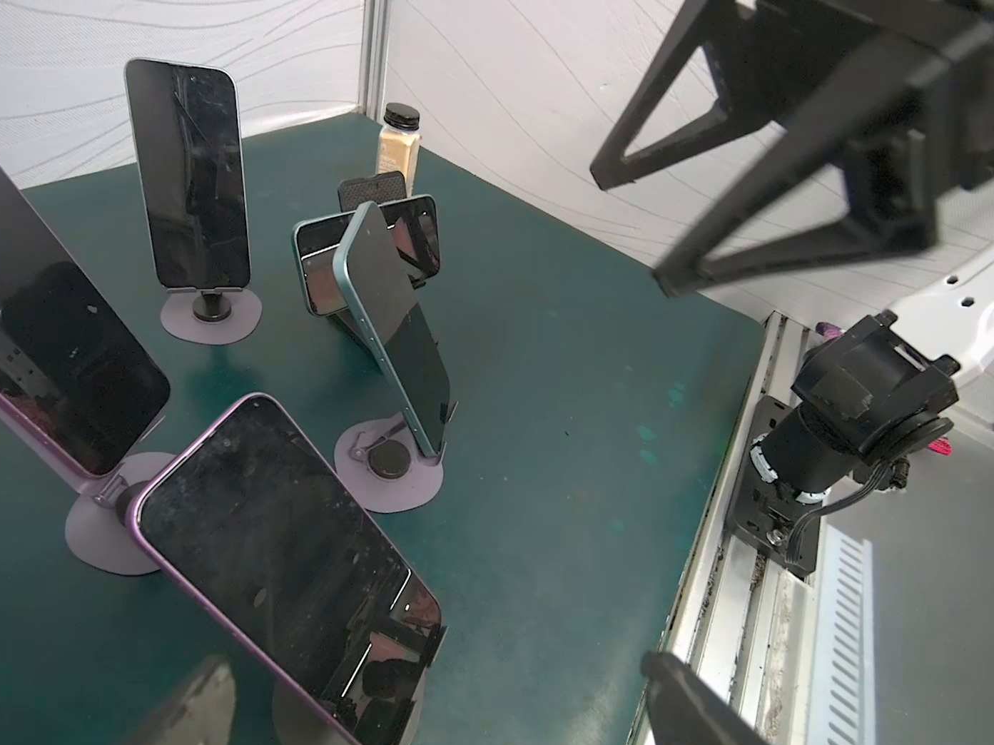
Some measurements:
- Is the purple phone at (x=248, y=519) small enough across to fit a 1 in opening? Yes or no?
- no
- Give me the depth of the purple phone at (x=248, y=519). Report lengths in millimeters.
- around 183 mm
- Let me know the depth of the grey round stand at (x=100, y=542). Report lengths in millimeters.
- around 296 mm
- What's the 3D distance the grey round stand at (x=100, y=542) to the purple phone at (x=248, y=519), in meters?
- around 0.181 m
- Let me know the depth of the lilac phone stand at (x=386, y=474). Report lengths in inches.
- around 14.3 in
